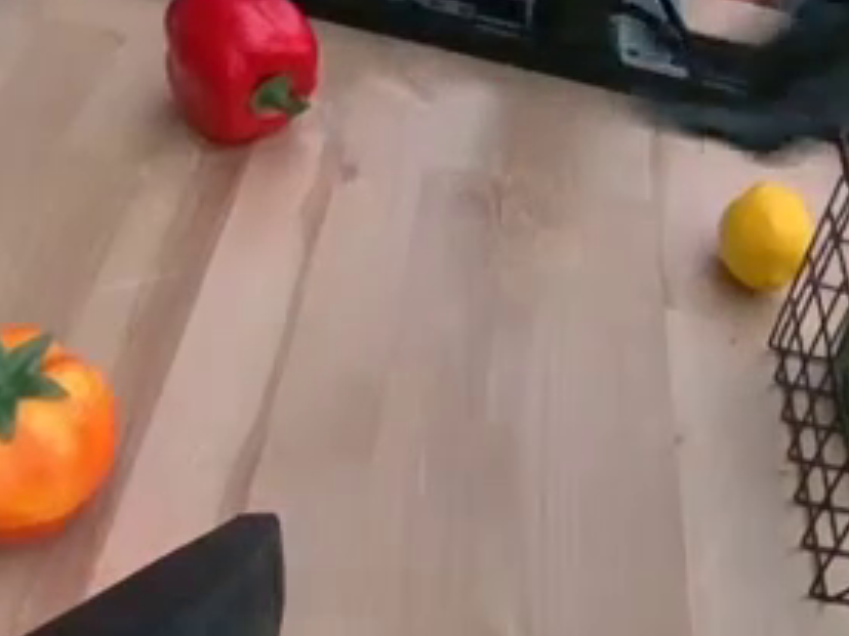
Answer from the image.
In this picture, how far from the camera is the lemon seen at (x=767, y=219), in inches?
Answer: 21.4 in
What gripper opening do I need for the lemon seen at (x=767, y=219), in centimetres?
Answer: 4.9 cm
